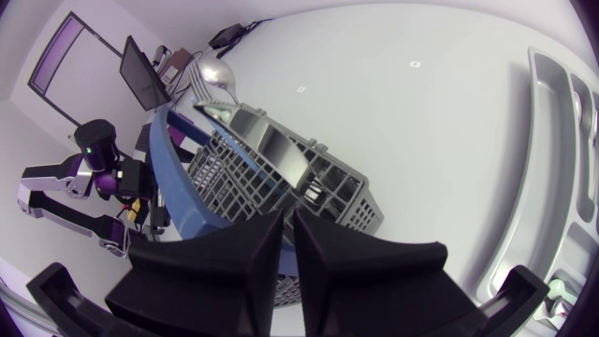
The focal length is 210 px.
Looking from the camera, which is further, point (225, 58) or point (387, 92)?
point (225, 58)

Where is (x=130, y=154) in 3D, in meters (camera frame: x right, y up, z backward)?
(-2.164, 0.041, -2.279)

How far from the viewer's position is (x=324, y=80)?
0.406 metres

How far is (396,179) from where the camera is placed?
0.243m

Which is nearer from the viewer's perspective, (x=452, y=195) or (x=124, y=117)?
(x=452, y=195)

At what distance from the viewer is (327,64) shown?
0.427 meters

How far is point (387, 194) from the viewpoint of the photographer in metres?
0.241

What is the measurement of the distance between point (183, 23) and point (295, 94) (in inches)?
60.54

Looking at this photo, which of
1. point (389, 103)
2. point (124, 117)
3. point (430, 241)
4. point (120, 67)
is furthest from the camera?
point (124, 117)

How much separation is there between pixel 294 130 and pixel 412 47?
11.30 inches

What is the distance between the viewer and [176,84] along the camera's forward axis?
1184mm

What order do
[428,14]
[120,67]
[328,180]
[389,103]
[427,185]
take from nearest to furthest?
[328,180], [427,185], [389,103], [428,14], [120,67]

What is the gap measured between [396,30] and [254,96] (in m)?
0.382

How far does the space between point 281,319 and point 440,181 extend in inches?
10.67

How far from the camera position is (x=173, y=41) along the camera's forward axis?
5.929 feet

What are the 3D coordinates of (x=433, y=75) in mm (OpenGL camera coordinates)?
(233, 135, -271)

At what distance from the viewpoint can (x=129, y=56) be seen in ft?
2.367

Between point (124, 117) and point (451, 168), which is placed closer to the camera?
point (451, 168)

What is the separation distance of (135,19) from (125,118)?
1291 mm

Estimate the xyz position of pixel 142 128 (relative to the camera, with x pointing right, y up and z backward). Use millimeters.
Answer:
(-953, 188, -1120)

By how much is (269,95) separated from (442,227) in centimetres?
43.6

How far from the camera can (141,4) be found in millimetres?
1214

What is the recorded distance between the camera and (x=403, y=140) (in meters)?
0.259
